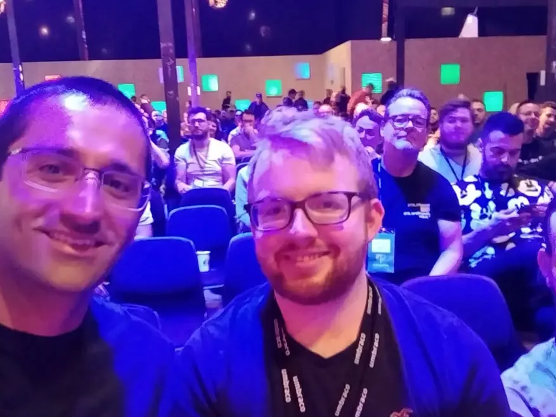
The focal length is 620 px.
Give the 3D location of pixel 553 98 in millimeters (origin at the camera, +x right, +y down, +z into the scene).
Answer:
(2934, -1169, 6659)

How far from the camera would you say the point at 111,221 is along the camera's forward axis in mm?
1099

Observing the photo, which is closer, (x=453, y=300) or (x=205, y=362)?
(x=205, y=362)

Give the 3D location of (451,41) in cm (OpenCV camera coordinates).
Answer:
(357, -344, 1290)

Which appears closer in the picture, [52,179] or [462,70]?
[52,179]

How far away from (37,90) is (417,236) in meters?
1.96

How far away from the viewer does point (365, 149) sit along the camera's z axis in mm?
1314

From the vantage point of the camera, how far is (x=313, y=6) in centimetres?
1652

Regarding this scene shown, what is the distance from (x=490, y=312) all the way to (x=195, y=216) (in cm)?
246

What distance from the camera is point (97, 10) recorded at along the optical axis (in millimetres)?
16272

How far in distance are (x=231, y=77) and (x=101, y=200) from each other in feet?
49.1

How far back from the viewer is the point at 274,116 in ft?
5.63

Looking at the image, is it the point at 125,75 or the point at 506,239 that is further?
the point at 125,75

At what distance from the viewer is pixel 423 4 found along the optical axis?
38.9 feet

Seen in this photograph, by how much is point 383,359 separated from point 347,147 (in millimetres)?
424

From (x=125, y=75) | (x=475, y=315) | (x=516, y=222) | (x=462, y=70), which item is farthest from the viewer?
(x=125, y=75)

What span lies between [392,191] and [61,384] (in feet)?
6.35

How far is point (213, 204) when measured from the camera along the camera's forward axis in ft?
15.4

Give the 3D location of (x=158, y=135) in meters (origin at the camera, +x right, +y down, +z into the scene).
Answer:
(-1.69, -1.03, 8.78)

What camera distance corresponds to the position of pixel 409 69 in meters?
12.7

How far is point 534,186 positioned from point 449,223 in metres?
0.78

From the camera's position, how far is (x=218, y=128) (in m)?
10.1

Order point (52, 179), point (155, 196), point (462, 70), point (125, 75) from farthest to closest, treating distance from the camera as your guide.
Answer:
point (125, 75) → point (462, 70) → point (155, 196) → point (52, 179)
